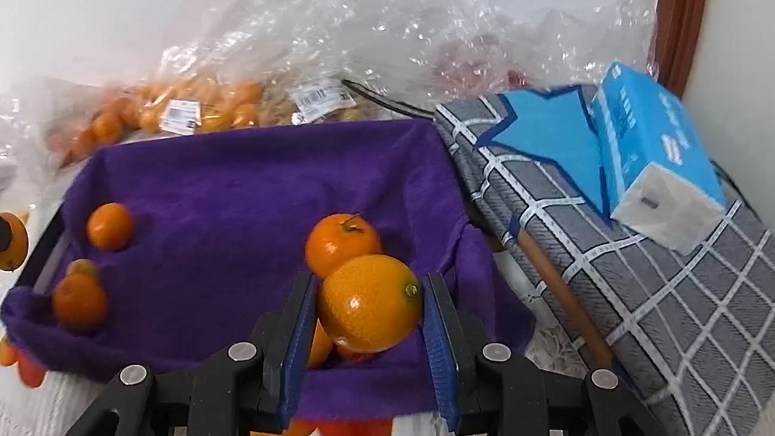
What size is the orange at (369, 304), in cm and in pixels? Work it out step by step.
Actual span ≈ 3.3 cm
Edge pixels: (328, 334), (413, 273)
Span in the image = sqrt((413 - 328)^2 + (334 - 273)^2) = 105 px
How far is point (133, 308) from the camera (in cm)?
20.2
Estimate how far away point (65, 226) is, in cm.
22.7
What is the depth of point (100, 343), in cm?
17.8
